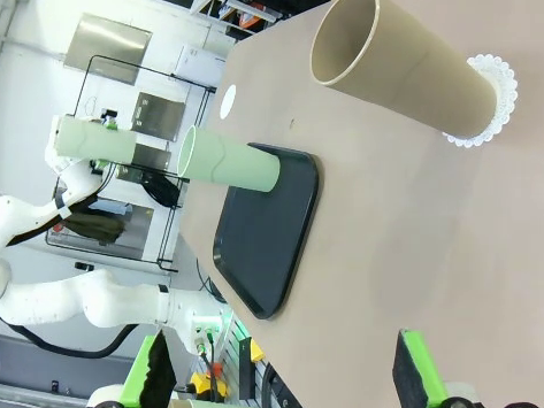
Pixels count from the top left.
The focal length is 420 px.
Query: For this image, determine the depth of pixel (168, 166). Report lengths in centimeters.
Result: 438.1
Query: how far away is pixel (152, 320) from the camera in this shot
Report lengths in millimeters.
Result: 1064
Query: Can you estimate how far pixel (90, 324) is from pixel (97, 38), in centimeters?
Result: 308.6
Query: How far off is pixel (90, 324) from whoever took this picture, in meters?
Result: 4.225
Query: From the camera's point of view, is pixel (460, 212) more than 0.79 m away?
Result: no
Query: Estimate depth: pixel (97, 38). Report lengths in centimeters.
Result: 385.7
